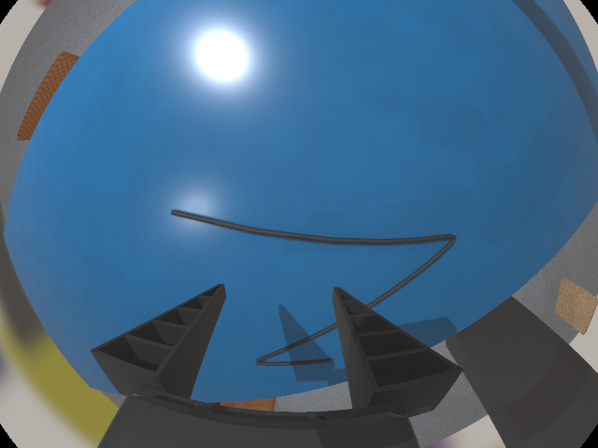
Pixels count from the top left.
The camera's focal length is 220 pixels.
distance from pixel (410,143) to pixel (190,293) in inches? 9.9
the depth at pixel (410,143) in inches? 6.4
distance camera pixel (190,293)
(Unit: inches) 8.1
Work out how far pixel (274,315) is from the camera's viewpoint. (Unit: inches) 8.1
